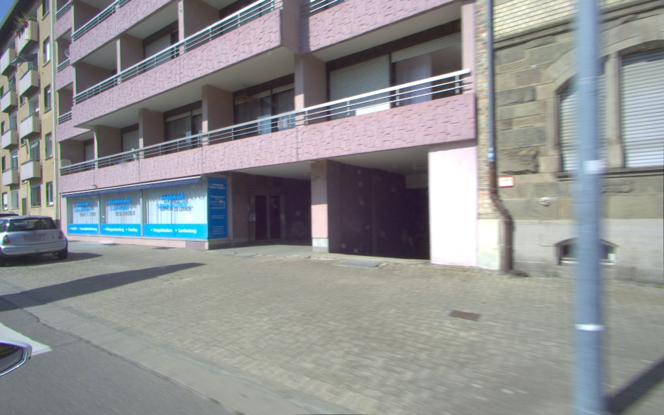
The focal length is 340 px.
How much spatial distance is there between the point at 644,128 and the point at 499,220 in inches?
102

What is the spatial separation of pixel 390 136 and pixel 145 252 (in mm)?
9282

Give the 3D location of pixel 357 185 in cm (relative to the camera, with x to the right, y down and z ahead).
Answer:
(88, -94, 1185)

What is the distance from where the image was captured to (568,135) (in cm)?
614

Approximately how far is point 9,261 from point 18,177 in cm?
2003

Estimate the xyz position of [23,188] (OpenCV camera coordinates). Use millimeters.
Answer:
(-22452, -1787, 24704)

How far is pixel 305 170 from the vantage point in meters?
12.8

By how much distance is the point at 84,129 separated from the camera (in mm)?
17442

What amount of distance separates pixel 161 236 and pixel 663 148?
48.6 ft

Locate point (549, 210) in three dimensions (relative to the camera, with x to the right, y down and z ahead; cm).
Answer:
(393, -6, 615)

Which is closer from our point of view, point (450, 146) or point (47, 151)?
point (450, 146)

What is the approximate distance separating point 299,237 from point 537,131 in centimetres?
1141

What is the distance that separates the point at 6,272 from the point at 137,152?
6923 mm

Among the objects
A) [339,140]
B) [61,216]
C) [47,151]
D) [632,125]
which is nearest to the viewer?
[632,125]

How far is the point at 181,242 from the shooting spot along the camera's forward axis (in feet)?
42.3

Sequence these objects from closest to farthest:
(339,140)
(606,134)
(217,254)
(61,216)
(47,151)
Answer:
(606,134), (339,140), (217,254), (61,216), (47,151)

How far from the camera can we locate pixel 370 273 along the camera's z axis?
23.1ft

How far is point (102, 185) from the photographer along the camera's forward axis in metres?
16.4

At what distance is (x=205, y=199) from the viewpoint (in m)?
12.3

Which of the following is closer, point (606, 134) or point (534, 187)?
point (606, 134)

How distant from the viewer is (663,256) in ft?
17.4

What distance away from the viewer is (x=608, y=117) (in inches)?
84.8

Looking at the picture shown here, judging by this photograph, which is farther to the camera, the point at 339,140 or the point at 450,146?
the point at 339,140
